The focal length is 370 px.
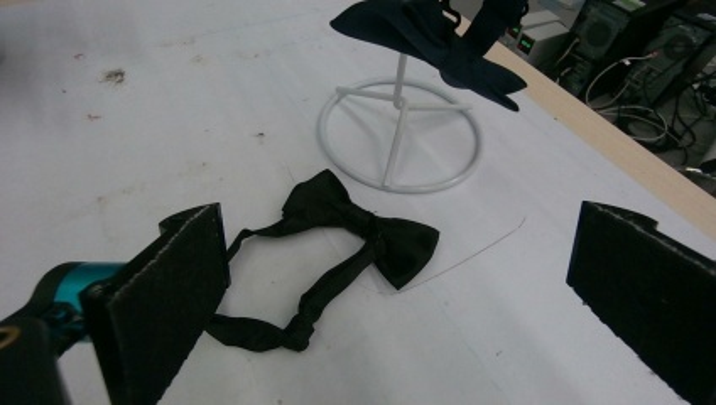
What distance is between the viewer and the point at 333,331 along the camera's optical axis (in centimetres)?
20.4

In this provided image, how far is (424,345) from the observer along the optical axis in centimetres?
20.3

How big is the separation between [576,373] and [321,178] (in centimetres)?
19.1

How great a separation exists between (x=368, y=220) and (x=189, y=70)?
23.9cm

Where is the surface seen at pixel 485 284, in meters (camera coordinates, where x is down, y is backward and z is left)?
(0.052, -0.228, -0.079)

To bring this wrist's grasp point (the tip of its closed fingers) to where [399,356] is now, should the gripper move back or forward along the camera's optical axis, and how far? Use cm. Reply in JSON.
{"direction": "forward", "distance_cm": 8.6}

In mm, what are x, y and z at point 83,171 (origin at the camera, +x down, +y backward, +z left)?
(-22, -261, 197)

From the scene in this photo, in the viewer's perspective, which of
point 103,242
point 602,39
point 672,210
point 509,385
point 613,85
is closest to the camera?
point 509,385

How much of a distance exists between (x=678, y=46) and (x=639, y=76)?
0.458ft

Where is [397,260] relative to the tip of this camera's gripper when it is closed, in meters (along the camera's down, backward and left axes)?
(0.030, -0.113, -0.015)

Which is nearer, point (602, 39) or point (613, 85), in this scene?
point (602, 39)

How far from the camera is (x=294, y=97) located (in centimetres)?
32.6

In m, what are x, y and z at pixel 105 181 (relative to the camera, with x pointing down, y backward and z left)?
(-0.014, -0.257, 0.178)

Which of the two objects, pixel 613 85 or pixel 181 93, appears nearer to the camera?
pixel 181 93

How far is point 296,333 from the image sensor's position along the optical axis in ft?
0.634

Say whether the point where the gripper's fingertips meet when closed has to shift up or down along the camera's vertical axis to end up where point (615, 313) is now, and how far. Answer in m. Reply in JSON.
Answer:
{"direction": "down", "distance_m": 0.018}

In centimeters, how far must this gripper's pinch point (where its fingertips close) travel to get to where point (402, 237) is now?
12.1

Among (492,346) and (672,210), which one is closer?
(492,346)

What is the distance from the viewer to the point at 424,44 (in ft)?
0.537

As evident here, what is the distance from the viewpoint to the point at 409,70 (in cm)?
35.9

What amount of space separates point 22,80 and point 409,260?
14.39 inches

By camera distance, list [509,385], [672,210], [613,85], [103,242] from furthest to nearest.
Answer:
[613,85] > [672,210] > [103,242] > [509,385]

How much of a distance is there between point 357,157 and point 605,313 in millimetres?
220

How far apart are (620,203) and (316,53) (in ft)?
0.985

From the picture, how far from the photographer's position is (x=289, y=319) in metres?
0.206

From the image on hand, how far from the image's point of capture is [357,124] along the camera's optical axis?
0.310m

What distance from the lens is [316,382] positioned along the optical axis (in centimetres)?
18.8
